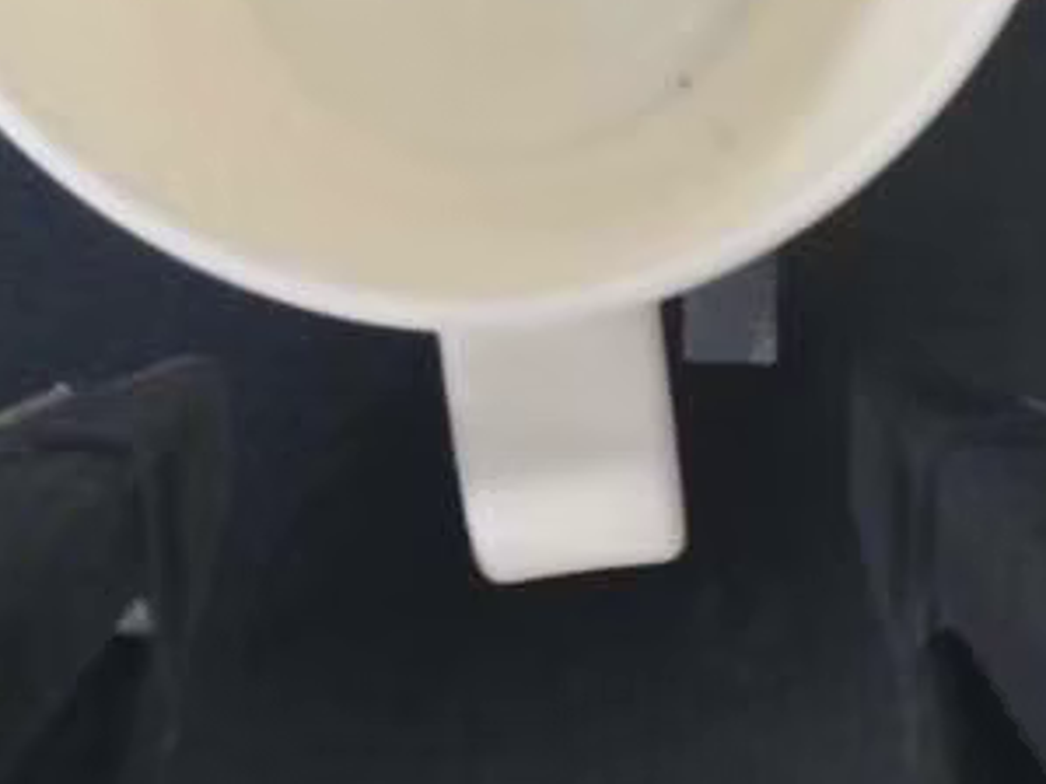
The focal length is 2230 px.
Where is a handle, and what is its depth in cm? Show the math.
Position in the image: (561, 449)
Edges: (457, 459), (672, 431)
Size in pixels = sqrt((672 - 457)**2 + (459 - 431)**2) = 217 px
True size ~ 1.5 cm
Distance from the camera = focal length * true size / size in pixels = 2230 * 1.5 / 217 = 15.4 cm
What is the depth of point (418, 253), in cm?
15.8
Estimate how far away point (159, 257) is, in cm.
22.6
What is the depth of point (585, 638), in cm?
22.9
